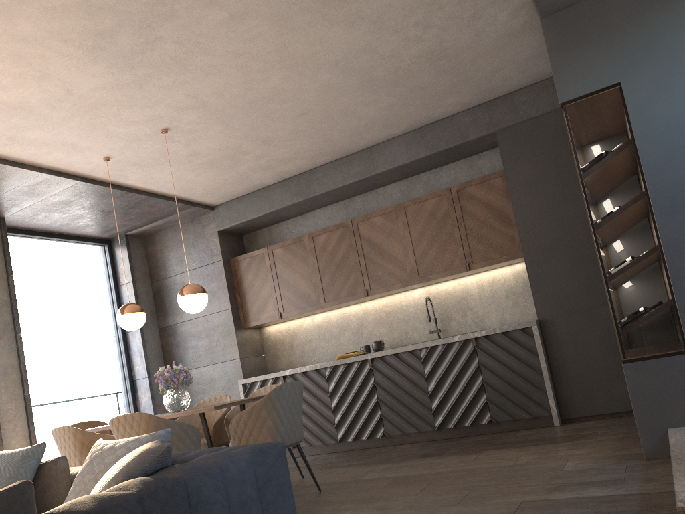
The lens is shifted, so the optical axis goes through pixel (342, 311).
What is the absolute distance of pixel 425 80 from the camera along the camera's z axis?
490cm

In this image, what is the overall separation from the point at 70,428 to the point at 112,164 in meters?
2.47

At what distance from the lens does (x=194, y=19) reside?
3.52 m

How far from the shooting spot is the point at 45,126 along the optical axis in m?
4.43

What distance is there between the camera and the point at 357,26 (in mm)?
3922

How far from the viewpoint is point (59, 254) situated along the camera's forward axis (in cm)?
681

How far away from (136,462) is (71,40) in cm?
261

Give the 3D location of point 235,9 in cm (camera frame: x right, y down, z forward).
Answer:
(-63, -179, 350)

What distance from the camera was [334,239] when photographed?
6.50m

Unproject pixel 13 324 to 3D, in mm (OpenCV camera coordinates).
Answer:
(-3261, 136, 5859)

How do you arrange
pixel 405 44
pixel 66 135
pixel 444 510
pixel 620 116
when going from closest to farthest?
pixel 444 510 → pixel 620 116 → pixel 405 44 → pixel 66 135

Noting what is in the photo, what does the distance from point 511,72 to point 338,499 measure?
378 cm

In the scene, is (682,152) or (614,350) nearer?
(682,152)

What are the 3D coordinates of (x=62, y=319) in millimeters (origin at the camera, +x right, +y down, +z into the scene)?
(-3156, 95, 6660)

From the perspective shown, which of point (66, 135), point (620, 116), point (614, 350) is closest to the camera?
point (620, 116)

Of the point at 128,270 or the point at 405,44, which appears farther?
the point at 128,270

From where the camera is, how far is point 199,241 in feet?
23.7

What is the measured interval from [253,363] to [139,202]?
2.25 metres

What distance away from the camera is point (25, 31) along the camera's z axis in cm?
334

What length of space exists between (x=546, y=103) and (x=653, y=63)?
1966 mm

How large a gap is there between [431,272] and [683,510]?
4.09 meters

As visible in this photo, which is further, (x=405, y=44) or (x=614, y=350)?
(x=614, y=350)

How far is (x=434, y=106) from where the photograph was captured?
546cm
